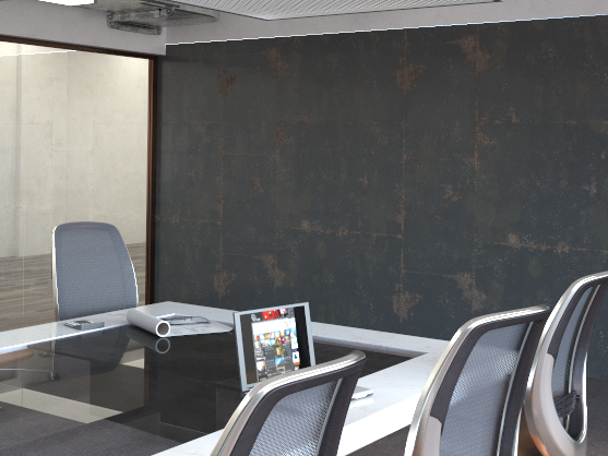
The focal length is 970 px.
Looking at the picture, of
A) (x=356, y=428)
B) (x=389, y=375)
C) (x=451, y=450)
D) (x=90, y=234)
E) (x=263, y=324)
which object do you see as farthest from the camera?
(x=90, y=234)

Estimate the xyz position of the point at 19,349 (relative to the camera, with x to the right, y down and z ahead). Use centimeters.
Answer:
(-115, 49, 388)

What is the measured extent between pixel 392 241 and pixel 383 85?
1.25 m

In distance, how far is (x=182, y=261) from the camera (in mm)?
9018

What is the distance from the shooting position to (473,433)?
9.41 feet

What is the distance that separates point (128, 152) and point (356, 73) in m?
2.31

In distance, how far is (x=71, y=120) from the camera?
8185 mm

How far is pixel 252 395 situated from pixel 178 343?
2338 mm

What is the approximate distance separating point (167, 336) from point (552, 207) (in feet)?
12.5

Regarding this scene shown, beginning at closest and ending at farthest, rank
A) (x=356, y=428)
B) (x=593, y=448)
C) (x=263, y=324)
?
(x=356, y=428)
(x=263, y=324)
(x=593, y=448)

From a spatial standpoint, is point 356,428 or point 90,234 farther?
point 90,234

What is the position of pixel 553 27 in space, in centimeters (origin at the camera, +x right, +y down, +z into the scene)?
(179, -144, 705)

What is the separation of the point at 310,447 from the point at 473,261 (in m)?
5.43

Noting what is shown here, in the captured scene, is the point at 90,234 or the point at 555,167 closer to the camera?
the point at 90,234

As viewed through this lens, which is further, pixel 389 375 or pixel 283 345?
pixel 389 375

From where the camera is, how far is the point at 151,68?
29.5 ft

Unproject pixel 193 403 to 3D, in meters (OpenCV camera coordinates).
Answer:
(-0.36, 0.57, 3.17)

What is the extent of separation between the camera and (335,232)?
8121 mm

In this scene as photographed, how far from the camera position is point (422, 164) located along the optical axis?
25.1 feet

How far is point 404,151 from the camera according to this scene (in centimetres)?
774

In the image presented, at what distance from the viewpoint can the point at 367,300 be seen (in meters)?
8.00

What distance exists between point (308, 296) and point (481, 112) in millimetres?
2152

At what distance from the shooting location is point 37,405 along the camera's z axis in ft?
10.1
